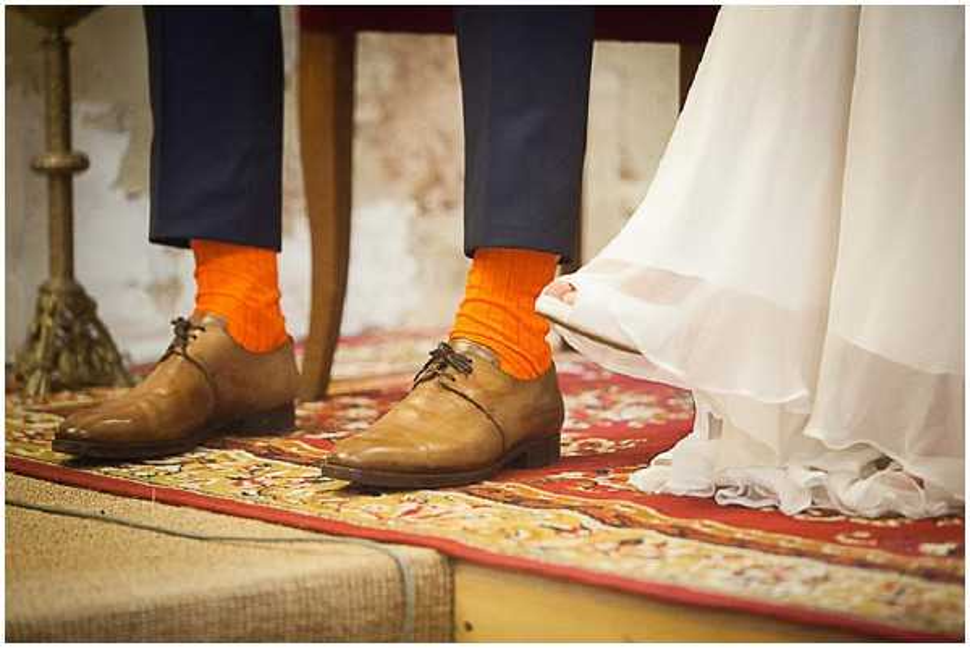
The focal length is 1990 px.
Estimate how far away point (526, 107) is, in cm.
186.1
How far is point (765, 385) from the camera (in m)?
1.76
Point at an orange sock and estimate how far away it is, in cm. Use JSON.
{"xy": [508, 307], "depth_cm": 189.8}
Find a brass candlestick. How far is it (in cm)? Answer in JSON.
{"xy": [63, 298], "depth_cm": 270.5}
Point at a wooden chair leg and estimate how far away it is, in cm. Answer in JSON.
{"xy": [325, 191], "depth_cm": 258.1}
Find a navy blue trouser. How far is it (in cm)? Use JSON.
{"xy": [249, 123], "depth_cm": 214.0}
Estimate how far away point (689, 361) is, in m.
1.77
